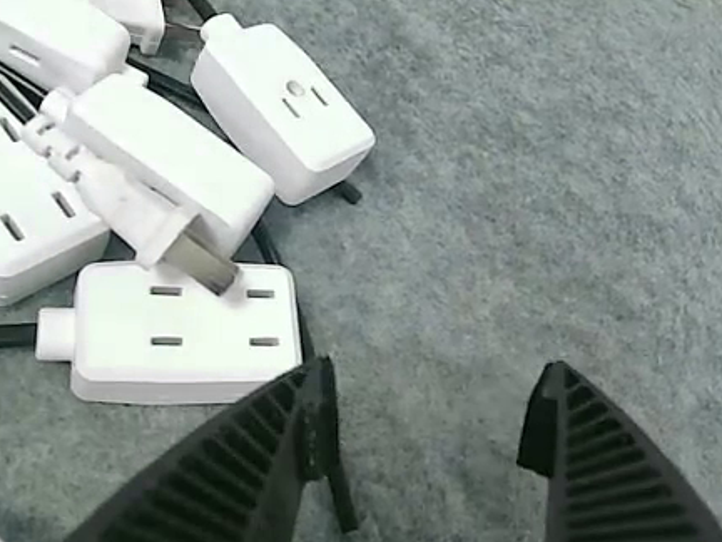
Depth check: is the white plastic outlet blocks at pixel (x=167, y=327) in front of the spot at pixel (x=669, y=263) from the camera's point of view? (Y/N)
=> Y
If I'm looking through this camera, how far away is the spot at pixel (x=552, y=241)? I need it in inches.
=> 9.7 inches
Can you tell if the spot at pixel (x=264, y=477) is closer to the camera than the spot at pixel (x=92, y=101)? (Y/N)
=> Y
distance from the white plastic outlet blocks at pixel (x=167, y=327) to the spot at pixel (x=552, y=241)? I need it in inches.
=> 5.3 inches
Checking: how far is the spot at pixel (x=32, y=524) from my camera right now? I need it in inches.
=> 6.2 inches
